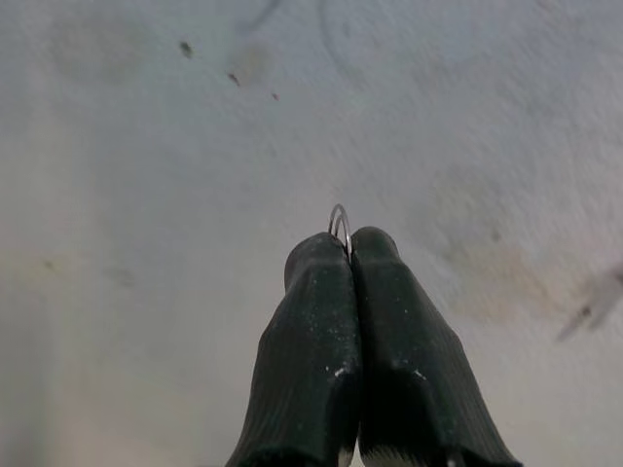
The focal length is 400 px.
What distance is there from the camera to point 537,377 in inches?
10.49

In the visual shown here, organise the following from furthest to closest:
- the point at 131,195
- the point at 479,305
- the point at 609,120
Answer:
the point at 131,195, the point at 479,305, the point at 609,120

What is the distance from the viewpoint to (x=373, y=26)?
0.749 ft

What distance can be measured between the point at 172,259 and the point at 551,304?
282mm

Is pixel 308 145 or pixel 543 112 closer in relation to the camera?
pixel 543 112

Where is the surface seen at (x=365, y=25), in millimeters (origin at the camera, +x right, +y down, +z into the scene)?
(32, -119, 230)

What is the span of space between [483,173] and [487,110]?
0.037 meters

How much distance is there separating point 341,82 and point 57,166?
0.254 m

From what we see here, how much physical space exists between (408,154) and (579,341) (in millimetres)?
162

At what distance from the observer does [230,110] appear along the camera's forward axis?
0.272 m

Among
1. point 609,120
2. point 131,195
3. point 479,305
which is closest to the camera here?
point 609,120

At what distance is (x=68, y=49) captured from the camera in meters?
0.294

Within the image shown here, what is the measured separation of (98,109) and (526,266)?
32.5 centimetres

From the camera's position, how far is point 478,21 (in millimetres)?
211

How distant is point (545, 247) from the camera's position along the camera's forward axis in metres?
0.238

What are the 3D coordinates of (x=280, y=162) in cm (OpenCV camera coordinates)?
(-2.1, -4.6, 27.4)

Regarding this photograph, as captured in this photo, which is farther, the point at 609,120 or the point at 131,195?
the point at 131,195

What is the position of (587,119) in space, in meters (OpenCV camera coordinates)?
(0.148, -0.059, 0.211)

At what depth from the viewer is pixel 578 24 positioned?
0.199 meters

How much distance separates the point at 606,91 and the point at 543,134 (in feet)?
0.111

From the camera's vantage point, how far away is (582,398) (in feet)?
0.859

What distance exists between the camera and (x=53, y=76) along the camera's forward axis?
0.305 meters

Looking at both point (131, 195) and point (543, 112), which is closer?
point (543, 112)
